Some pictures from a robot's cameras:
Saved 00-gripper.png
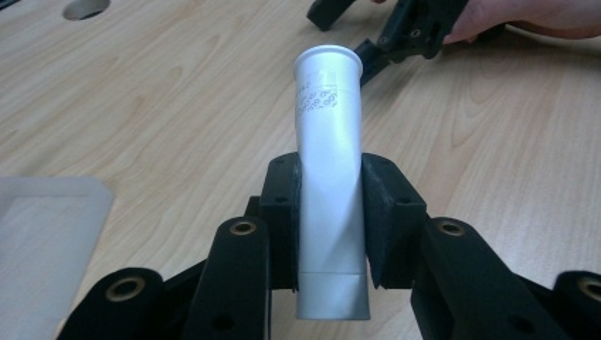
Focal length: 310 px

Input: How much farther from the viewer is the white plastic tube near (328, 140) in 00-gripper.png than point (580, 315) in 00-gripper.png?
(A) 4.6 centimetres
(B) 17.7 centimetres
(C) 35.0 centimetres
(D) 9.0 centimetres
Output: (A)
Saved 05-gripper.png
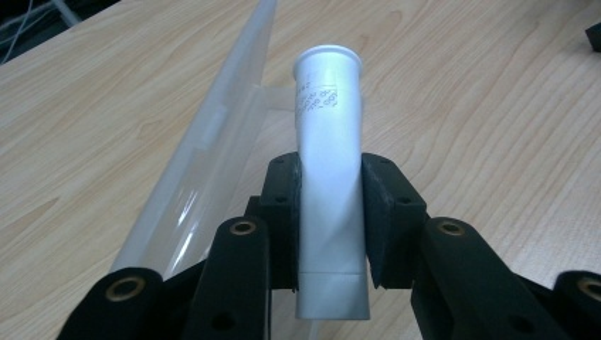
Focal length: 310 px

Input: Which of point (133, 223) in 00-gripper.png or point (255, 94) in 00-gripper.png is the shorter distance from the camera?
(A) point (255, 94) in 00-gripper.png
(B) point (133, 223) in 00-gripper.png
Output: (B)
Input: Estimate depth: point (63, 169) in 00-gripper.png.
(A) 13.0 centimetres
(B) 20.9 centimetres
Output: (B)
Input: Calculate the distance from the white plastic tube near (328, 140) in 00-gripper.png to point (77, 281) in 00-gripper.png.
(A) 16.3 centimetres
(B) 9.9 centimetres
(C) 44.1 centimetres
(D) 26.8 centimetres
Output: (A)
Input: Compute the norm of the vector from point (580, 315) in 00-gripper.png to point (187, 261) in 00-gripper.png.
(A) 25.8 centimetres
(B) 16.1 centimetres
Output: (B)
